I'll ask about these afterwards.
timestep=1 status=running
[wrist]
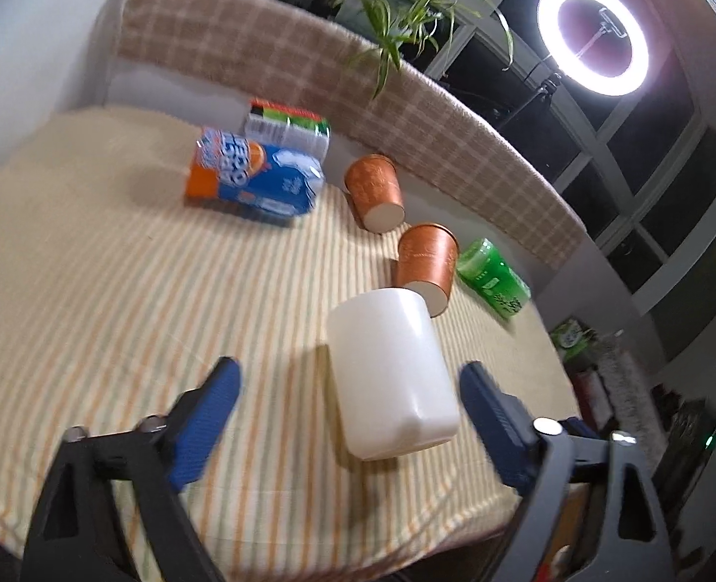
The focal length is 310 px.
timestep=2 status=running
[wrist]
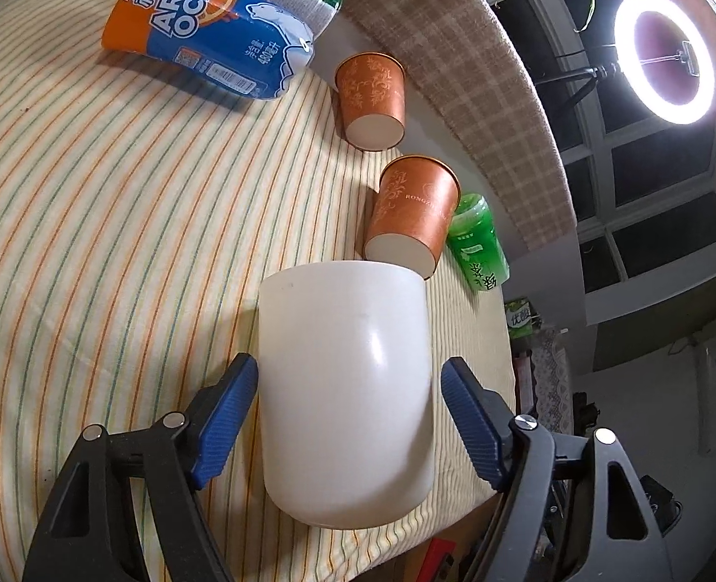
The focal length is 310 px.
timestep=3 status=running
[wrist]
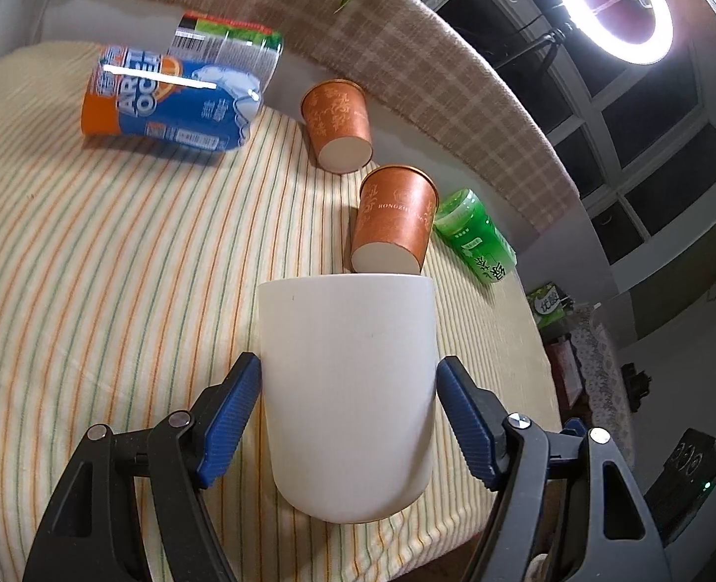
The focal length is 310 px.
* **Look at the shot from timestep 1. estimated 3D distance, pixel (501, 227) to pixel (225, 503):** 567mm
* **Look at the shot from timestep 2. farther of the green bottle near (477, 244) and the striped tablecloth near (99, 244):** the green bottle
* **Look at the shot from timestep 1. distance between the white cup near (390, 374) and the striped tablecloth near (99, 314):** 180mm
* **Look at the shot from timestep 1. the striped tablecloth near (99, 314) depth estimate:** 136mm
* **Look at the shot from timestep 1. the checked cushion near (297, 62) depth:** 297mm
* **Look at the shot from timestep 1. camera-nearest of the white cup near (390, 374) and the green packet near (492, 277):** the white cup
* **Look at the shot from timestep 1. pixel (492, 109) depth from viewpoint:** 1027mm
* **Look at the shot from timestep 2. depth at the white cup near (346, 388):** 92mm
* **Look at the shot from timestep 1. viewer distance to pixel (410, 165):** 420mm
